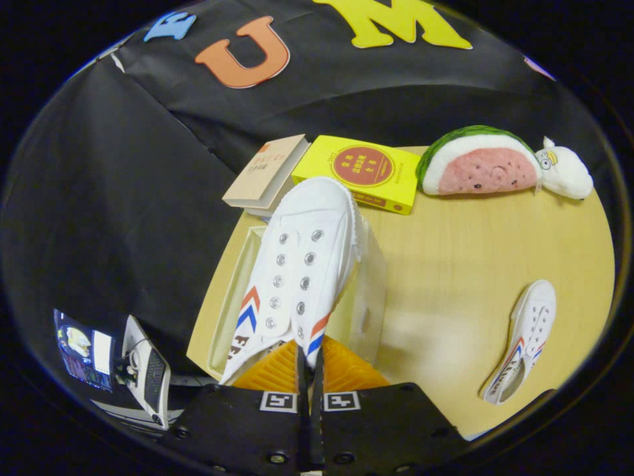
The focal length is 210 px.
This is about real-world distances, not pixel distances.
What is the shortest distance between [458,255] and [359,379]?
0.33 m

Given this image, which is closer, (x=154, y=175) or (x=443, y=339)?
(x=443, y=339)

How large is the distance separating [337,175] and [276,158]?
7.72 inches

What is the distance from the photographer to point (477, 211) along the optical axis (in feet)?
1.11

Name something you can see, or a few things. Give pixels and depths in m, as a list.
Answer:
- table (454, 264): 0.312 m
- open box (372, 291): 0.263 m

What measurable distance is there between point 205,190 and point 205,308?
570 millimetres

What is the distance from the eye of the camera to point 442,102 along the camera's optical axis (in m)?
0.38

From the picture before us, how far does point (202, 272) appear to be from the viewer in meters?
0.85

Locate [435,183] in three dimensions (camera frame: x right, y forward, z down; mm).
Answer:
(225, 348, -120)

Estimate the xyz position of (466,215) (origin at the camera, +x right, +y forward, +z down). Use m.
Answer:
(0.301, 0.349, -0.055)

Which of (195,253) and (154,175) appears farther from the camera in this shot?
(195,253)

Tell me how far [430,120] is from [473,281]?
0.50 meters

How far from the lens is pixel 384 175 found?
0.41m

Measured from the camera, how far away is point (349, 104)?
496mm

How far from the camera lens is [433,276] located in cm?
32.1

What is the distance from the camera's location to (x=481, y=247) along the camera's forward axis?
30.1 cm

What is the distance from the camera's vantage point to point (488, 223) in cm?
31.4
